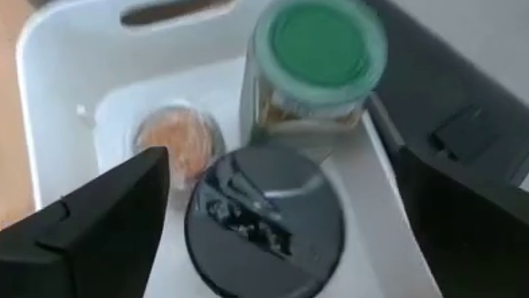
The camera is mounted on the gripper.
How far would the fingers have to move in a straight line to touch the green-lidded jar at (316, 58), in inches? Round it. Answer in a sentence.
The green-lidded jar at (316, 58) lies roughly 2 inches from the fingertips.
